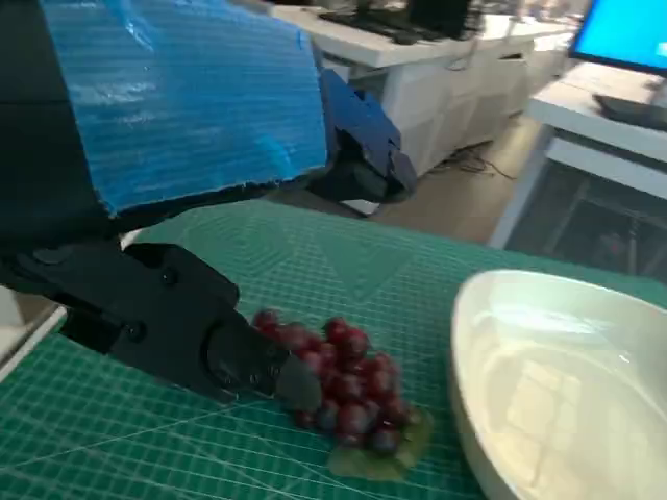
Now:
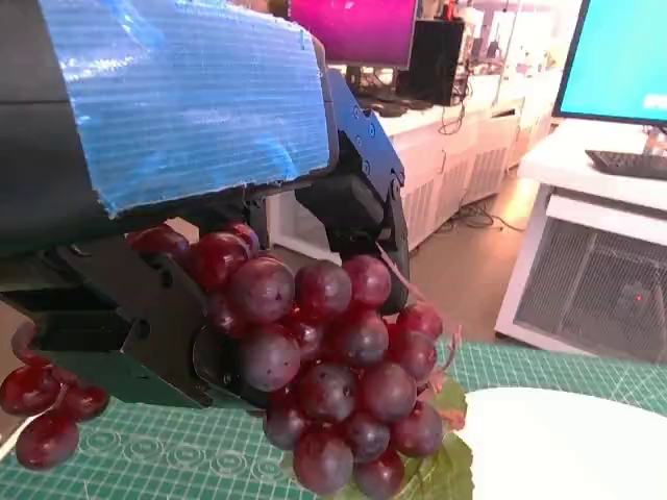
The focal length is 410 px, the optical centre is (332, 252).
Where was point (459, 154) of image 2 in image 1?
[462, 95]
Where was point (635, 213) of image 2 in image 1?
[630, 161]
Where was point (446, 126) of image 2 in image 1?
[454, 62]
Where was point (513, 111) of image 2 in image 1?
[519, 56]
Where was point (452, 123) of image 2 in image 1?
[461, 59]
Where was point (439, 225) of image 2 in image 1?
[434, 165]
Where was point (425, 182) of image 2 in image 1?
[426, 120]
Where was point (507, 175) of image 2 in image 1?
[505, 122]
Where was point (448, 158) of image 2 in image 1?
[451, 98]
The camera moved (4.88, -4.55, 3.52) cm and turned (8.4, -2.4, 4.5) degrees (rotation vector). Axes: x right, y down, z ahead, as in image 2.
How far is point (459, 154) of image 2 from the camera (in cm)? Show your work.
Match in image 1: (462, 95)
Lens distortion: small
With the camera's turn undone = (462, 95) rotated by (-8.4, 2.4, -4.5) degrees = (465, 149)
Disparity in x = 465 - 459 = 6 px, too small to triangulate
Depth by eye ~ 243.9 cm
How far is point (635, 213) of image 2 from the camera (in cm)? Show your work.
Match in image 1: (630, 161)
Lens distortion: small
With the camera's turn undone = (630, 161) rotated by (-8.4, 2.4, -4.5) degrees = (643, 197)
Disparity in y = 197 - 213 = -16 px
Pixels from centre = 197 - 252 = -55 px
Depth = (focal length * move down - pixels from centre * move ahead) / disparity = (410 * (-4.55) - (-55) * 3.52) / (-16) = (-1865.5 - (-193.6)) / (-16) = -1671.9 / (-16) = 104.5 cm
